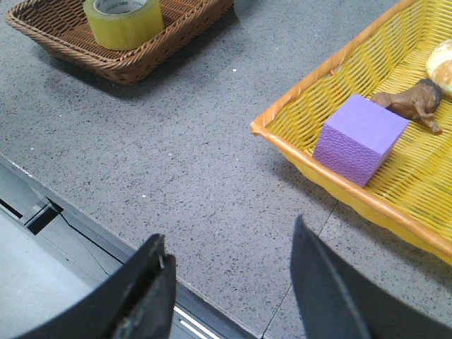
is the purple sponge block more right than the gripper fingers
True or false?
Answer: true
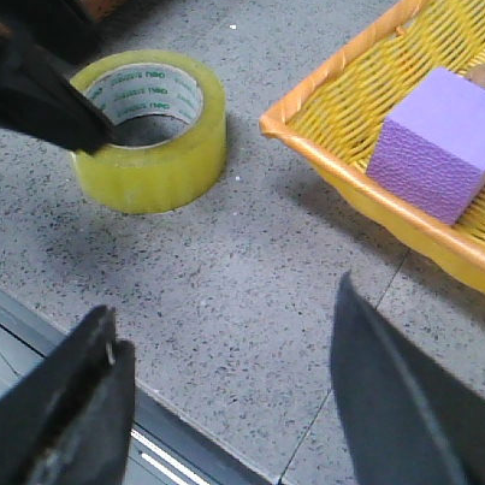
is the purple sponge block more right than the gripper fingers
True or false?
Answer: true
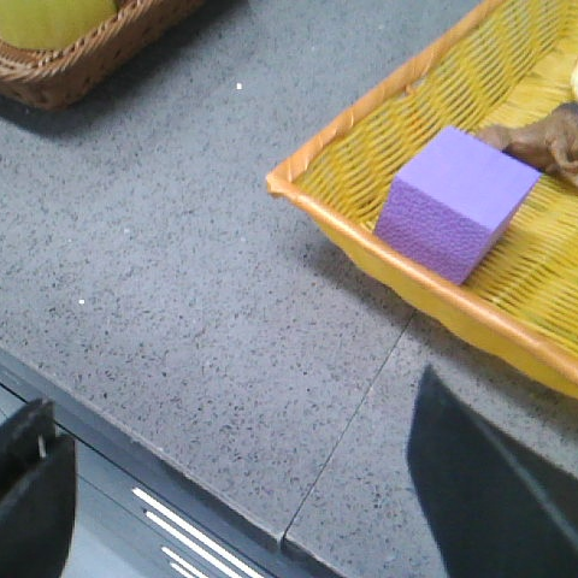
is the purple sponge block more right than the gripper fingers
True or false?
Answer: true
